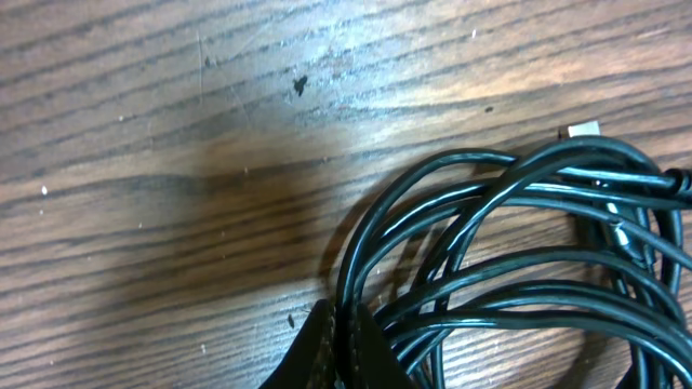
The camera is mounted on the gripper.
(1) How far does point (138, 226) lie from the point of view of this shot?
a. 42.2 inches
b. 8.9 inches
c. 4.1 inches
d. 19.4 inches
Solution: c.
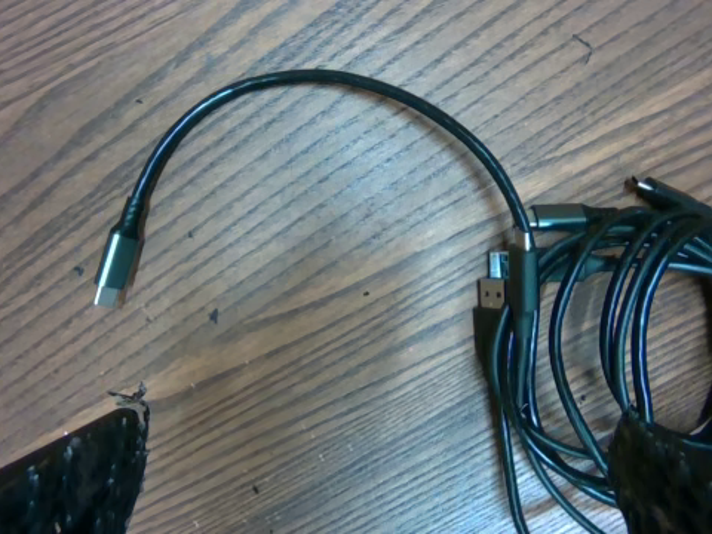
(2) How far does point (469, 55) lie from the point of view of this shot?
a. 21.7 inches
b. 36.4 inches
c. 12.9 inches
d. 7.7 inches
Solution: d.
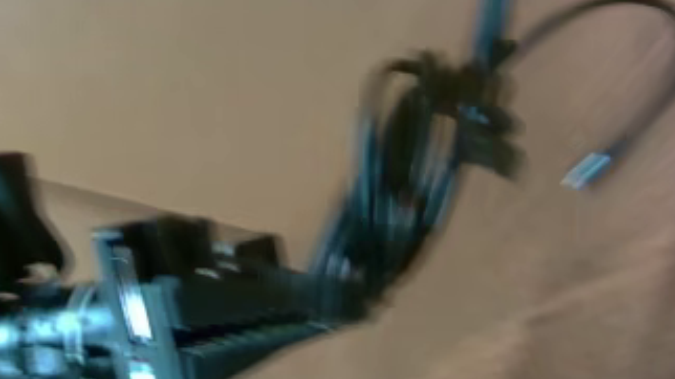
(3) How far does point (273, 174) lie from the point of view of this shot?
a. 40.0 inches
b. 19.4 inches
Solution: a.
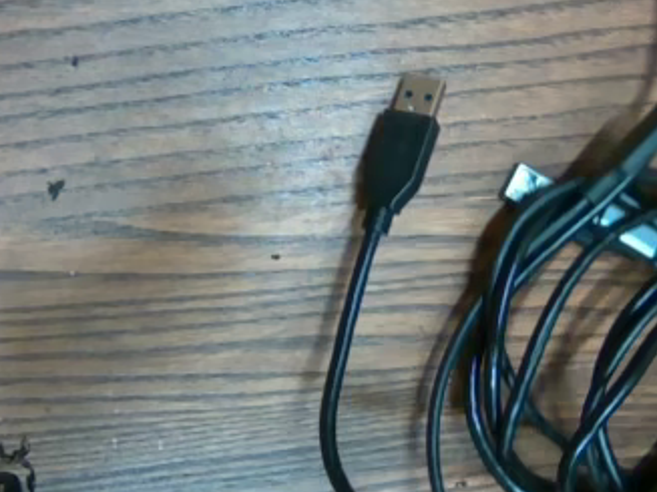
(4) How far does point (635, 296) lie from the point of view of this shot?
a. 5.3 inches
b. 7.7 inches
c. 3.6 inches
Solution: b.
